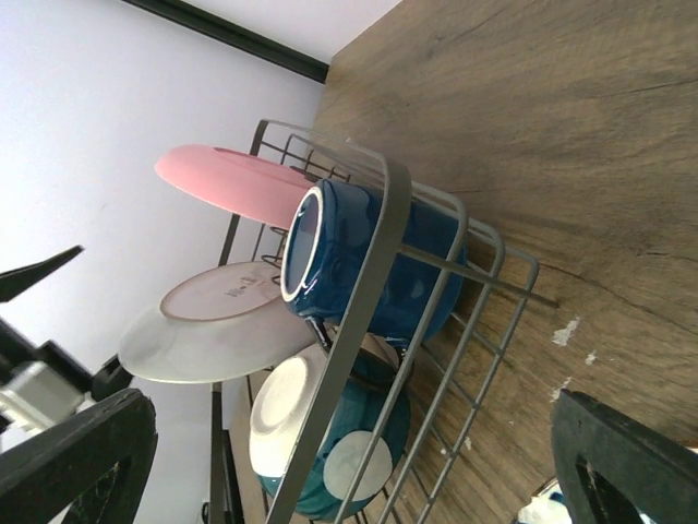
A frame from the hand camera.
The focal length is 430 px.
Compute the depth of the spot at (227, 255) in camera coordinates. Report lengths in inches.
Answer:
20.6
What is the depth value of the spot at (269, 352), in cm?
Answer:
34.1
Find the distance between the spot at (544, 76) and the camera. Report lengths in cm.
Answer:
25.2
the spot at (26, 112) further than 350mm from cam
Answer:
Yep
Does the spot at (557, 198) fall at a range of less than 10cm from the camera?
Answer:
Nope
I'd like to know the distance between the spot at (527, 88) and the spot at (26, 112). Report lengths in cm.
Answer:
73.3
